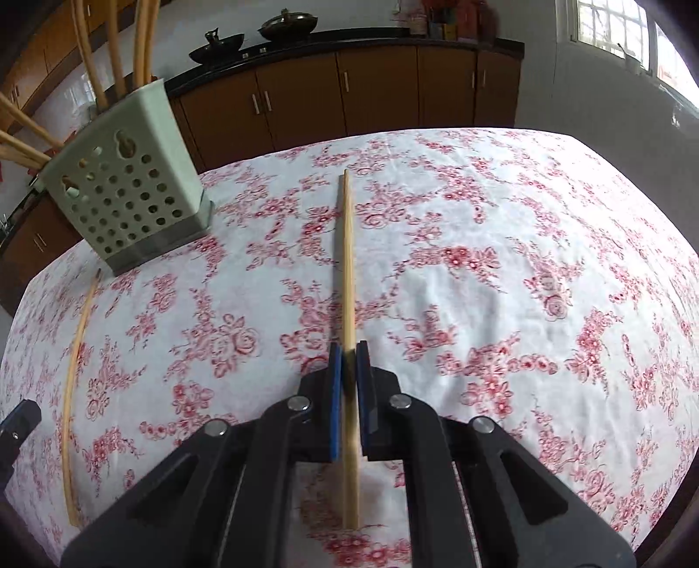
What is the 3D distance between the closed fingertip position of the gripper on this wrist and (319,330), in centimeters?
2.5

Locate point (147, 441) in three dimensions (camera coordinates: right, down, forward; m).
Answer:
(-0.117, 0.092, 0.104)

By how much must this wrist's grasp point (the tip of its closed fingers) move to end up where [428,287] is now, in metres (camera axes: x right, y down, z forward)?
(0.046, -0.035, 0.024)

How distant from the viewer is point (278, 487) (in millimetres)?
47

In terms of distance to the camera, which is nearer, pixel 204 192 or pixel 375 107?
pixel 204 192

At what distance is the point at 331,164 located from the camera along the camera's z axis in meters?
0.260

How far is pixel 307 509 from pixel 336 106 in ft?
4.625

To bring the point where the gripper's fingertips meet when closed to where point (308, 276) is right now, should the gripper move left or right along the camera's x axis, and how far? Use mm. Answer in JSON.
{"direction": "left", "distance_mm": 26}

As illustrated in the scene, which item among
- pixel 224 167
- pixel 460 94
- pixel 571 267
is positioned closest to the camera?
pixel 571 267

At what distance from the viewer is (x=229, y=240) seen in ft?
0.658

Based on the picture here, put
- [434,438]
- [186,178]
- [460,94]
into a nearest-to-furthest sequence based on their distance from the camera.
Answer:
[434,438]
[186,178]
[460,94]

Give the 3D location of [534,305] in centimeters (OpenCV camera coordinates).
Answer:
(11.4, 1.2, 13.5)

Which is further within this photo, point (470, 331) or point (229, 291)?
point (229, 291)

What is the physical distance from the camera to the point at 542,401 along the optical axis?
0.100m

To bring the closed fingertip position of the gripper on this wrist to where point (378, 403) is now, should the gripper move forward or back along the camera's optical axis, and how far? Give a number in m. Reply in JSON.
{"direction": "back", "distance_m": 0.047}

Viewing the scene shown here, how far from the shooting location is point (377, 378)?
0.311 feet

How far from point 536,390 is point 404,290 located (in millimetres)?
94

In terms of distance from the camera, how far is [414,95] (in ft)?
3.669

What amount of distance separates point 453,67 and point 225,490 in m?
1.655

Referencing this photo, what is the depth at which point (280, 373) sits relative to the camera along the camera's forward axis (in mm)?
129

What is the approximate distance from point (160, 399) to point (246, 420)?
62mm

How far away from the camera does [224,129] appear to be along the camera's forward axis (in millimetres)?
1035

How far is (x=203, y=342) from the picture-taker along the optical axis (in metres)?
0.144

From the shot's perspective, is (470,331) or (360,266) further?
(360,266)

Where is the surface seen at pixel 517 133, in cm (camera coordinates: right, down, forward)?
(26.9, -24.1, 31.6)

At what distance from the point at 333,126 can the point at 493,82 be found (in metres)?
1.020

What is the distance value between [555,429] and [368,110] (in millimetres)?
1435
